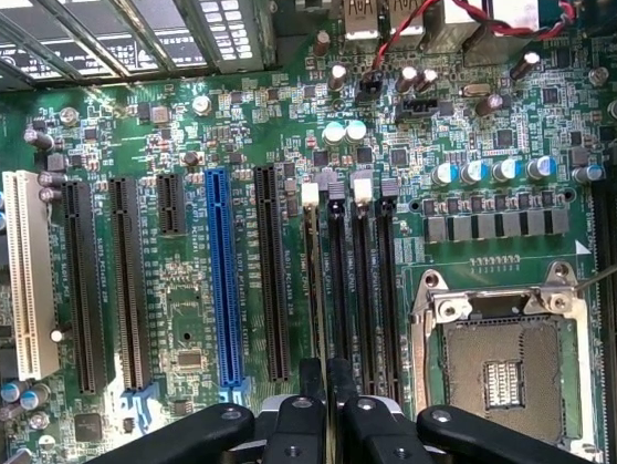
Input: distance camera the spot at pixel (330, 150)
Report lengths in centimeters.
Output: 19.2 cm
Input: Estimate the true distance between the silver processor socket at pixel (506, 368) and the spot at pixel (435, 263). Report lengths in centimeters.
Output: 5.5 cm
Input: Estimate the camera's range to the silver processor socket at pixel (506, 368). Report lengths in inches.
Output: 7.5 in
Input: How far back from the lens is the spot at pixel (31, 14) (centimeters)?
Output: 19.1 cm
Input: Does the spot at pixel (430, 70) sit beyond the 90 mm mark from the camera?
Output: yes
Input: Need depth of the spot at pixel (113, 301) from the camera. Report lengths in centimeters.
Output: 18.7 cm
